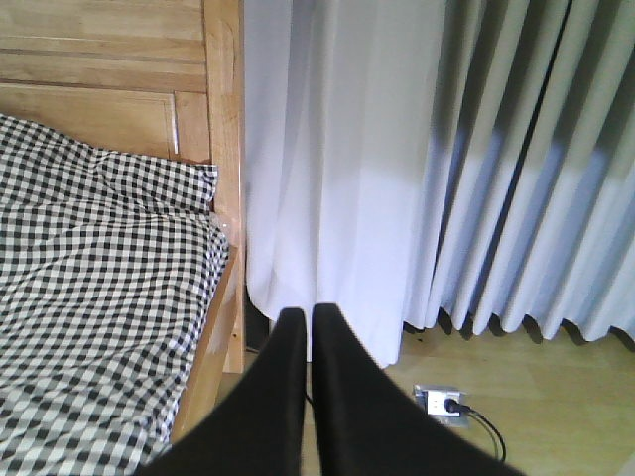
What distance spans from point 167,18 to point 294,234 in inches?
20.81

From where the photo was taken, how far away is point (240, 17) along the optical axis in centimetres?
89.4

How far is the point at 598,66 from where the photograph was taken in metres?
1.09

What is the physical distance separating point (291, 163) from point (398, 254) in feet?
1.10

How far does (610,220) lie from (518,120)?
40.7 centimetres

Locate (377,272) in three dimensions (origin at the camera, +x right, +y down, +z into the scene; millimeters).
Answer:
(173, 134, 1197)

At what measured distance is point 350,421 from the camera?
0.07 metres

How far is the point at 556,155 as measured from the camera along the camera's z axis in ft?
4.01

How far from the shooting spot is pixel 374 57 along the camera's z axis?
3.316 ft

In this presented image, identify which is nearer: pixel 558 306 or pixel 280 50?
pixel 280 50

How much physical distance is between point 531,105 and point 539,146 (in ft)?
0.34

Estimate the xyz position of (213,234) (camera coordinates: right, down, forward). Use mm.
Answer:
(-183, 34, 973)

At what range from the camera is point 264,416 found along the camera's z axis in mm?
73

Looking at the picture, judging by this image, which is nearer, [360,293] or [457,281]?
[360,293]

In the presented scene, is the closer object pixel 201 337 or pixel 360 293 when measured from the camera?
pixel 201 337

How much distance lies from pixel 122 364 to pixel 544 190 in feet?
3.58

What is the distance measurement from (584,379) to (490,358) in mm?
250

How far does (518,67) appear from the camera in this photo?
1.13m

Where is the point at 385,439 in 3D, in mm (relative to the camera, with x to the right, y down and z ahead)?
(11, 30, 66)

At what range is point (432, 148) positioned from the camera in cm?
116.8

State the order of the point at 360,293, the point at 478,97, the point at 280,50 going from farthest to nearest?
the point at 360,293, the point at 478,97, the point at 280,50

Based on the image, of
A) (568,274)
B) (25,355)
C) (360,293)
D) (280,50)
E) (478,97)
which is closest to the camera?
(25,355)

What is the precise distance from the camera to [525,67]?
111.8 centimetres
